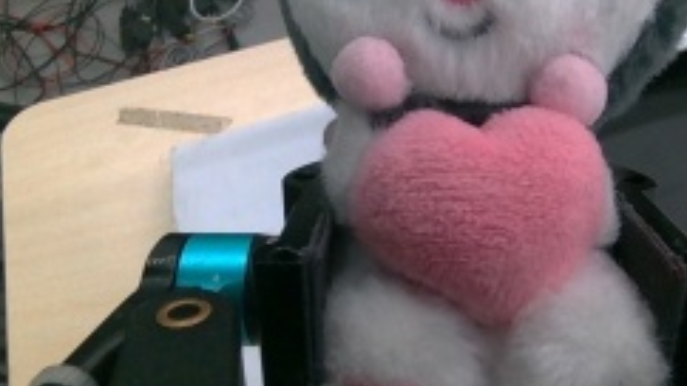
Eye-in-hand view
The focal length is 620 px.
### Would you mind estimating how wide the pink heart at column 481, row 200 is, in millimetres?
About 23 mm

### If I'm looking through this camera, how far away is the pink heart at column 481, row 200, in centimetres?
About 5.7 cm

